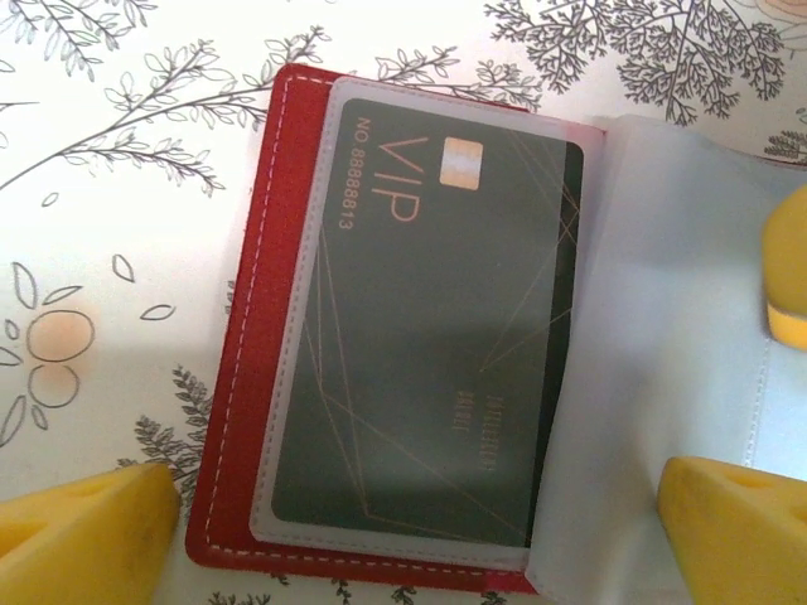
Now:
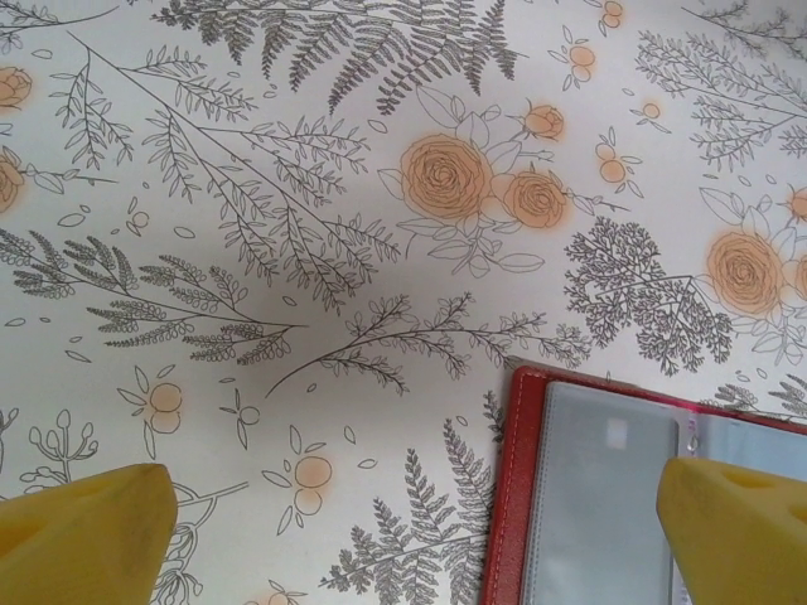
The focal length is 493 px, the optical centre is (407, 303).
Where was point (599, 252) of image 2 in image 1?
out of view
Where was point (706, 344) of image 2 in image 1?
[741, 73]
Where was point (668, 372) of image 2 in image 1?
[680, 120]
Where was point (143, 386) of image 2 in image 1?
out of view
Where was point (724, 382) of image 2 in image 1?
[778, 128]
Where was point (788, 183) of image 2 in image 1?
out of view
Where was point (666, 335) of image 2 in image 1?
[669, 65]
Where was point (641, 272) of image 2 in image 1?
out of view
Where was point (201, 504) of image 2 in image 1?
out of view
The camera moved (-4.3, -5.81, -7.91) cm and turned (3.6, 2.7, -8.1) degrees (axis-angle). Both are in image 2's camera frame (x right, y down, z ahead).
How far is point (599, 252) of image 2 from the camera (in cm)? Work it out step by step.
Match in image 1: out of view, so can't triangulate
Estimated depth ~ 21.5 cm
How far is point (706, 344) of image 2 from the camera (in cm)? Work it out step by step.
Match in image 1: (741, 73)
Lens distortion: small
Without the rotation = (741, 73) rotated by (-3.6, -2.7, 8.1) degrees = (726, 160)
Disparity in y = 160 - 344 = -184 px
Pixels from centre = 160 - 303 = -143 px
Depth = (focal length * move down - pixels from centre * move ahead) / disparity = (493 * (-5.81) - (-143) * (-7.91)) / (-184) = (-2864.33 - 1131.13) / (-184) = -3995.46 / (-184) = 21.7 cm
